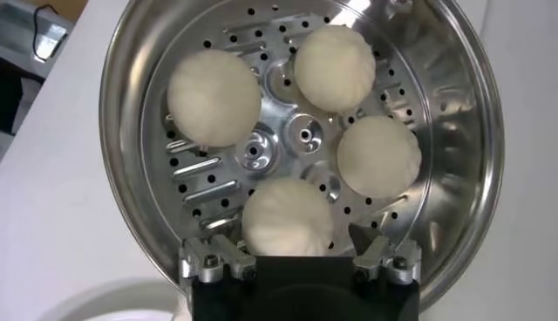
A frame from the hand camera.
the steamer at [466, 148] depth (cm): 26.2
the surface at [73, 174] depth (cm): 34.5
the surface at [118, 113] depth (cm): 17.5
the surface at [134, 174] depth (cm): 19.1
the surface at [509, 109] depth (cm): 52.4
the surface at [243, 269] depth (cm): 14.4
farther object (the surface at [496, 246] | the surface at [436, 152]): surface at [496, 246]
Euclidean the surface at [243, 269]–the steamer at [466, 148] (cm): 23.4
